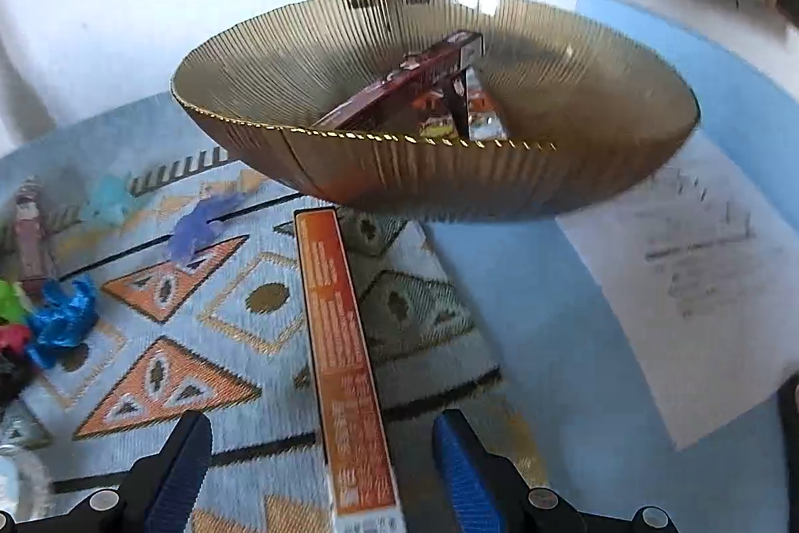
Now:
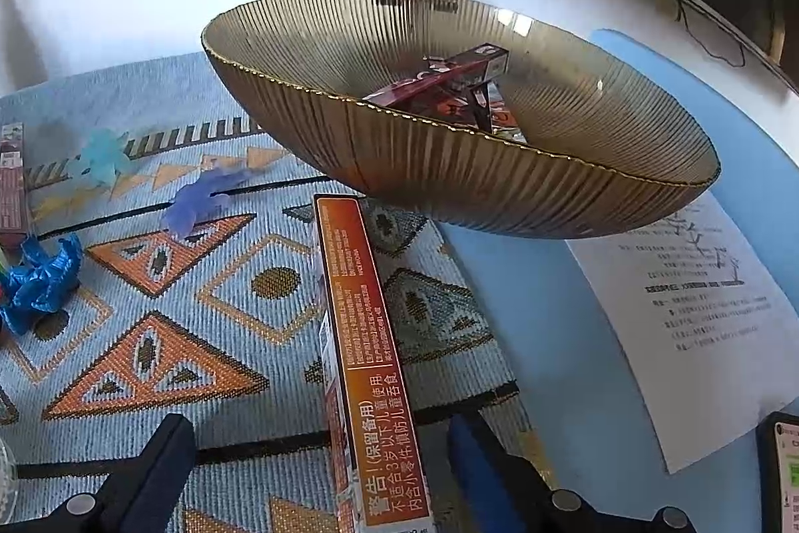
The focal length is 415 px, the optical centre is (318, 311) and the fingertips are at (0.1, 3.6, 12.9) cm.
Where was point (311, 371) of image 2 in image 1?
[300, 377]
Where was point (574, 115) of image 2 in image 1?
[559, 87]
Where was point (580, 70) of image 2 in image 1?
[558, 41]
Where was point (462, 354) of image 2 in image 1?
[444, 347]
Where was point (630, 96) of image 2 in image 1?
[611, 59]
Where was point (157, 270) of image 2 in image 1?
[163, 298]
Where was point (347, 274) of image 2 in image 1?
[322, 283]
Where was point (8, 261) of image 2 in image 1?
[33, 305]
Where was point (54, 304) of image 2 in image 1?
[75, 339]
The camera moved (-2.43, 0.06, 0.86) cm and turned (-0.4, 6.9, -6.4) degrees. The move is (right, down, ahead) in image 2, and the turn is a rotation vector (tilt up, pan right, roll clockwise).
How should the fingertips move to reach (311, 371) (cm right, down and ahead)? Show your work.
Same point in image 1: (300, 377)
Lens distortion: small
Corrected for the turn = (300, 377) rotated by (0.4, -6.9, 6.4) degrees = (242, 370)
Parallax in x = 242 - 311 = -69 px
Pixels from centre = 242 - 318 = -76 px
Depth = (focal length * move right - pixels from centre * move ahead) / parallax = (415 * (-2.43) - (-76) * 0.86) / (-69) = (-1008.45 - (-65.36)) / (-69) = -943.09 / (-69) = 13.7 cm
Right of the camera = (x - centre x) * depth / focal length = (311 - 318) * 13.7 / 415 = -0.2 cm
Down from the camera = (y - centre y) * depth / focal length = (371 - 311) * 13.7 / 415 = 2.0 cm
From the fingertips = (right, down, depth) - fingertips = (-0.2, 2.0, 13.7) - (0.1, 3.6, 12.9) = (-0.3, -1.6, 0.8) cm
Between the fingers? maybe
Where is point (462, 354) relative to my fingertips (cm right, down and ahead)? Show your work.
Same point in image 1: (444, 347)
Lens distortion: small
Corrected for the turn = (444, 347) rotated by (0.4, -6.9, 6.4) degrees = (387, 354)
Parallax in x = 387 - 462 = -75 px
Pixels from centre = 387 - 318 = 69 px
Depth = (focal length * move right - pixels from centre * move ahead) / parallax = (415 * (-2.43) - 69 * 0.86) / (-75) = (-1008.45 - 59.34) / (-75) = -1067.79 / (-75) = 14.2 cm
Right of the camera ~ 5.2 cm
Down from the camera ~ 1.5 cm
From the fingertips = (right, down, depth) - fingertips = (5.2, 1.5, 14.2) - (0.1, 3.6, 12.9) = (5.1, -2.1, 1.3) cm
Between the fingers? no
